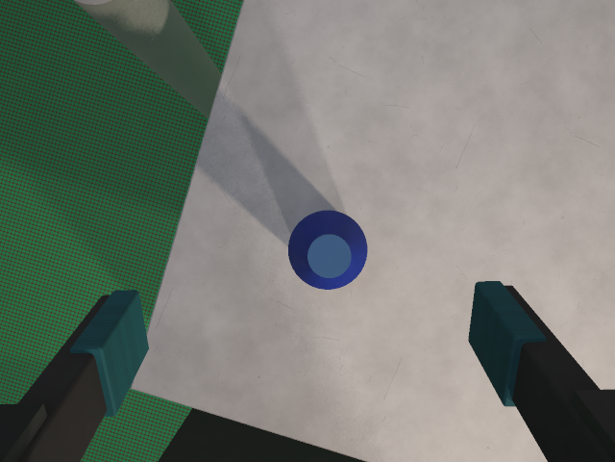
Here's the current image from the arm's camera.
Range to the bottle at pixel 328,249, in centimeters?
32.6 centimeters
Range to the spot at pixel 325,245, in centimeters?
32.6 centimeters
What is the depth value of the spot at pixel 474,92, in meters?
0.516 meters
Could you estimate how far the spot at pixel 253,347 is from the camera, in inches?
20.9 inches
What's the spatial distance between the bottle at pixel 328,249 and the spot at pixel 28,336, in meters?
1.347 meters
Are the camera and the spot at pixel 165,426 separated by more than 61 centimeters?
yes
